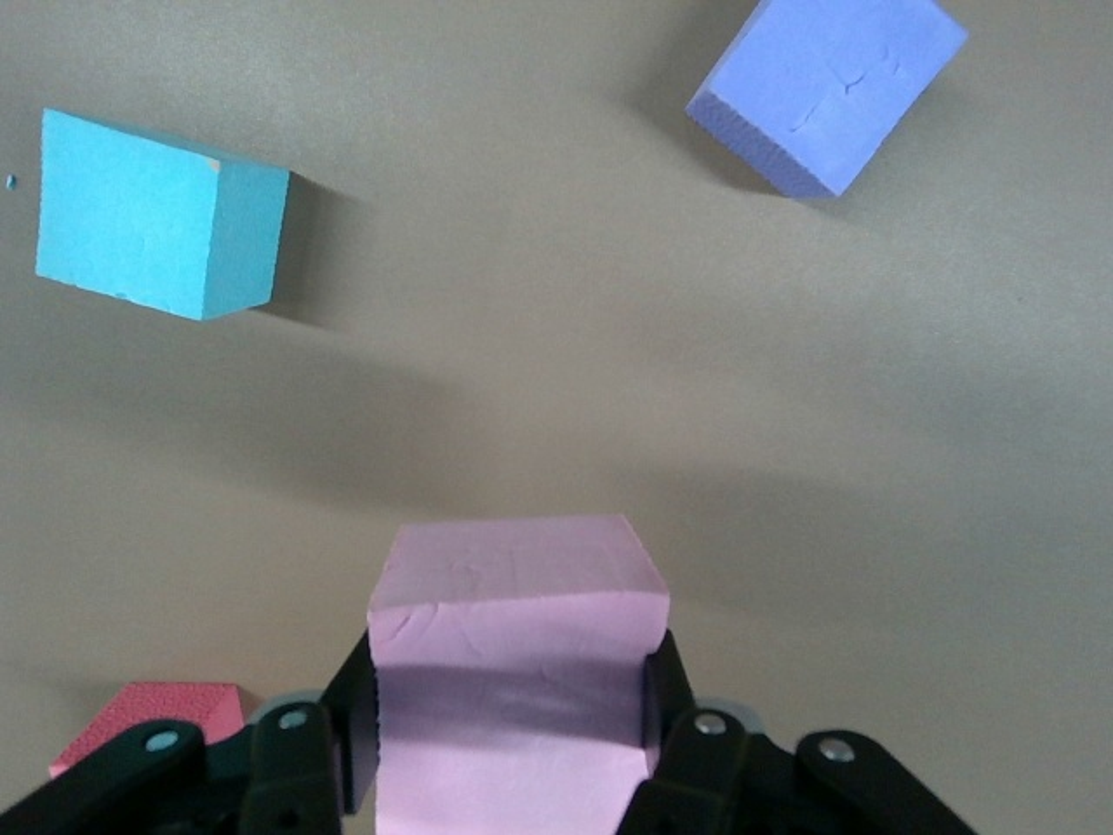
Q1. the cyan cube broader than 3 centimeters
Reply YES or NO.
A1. YES.

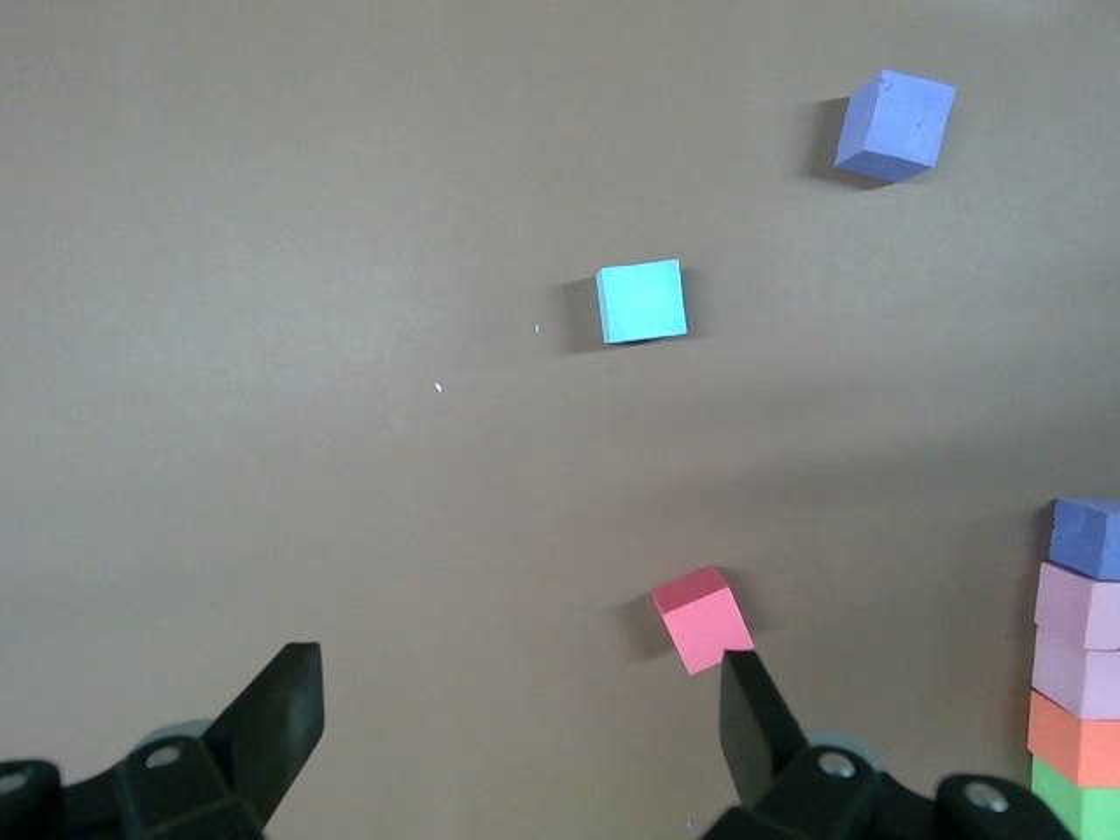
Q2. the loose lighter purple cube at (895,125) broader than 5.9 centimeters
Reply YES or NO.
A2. YES.

